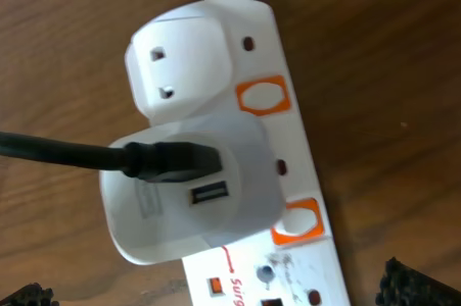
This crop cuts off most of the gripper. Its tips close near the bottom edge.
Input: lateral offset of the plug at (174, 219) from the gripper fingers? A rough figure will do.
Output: left 0.01 m
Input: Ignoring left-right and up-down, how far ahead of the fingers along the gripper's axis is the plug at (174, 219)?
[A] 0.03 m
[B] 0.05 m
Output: A
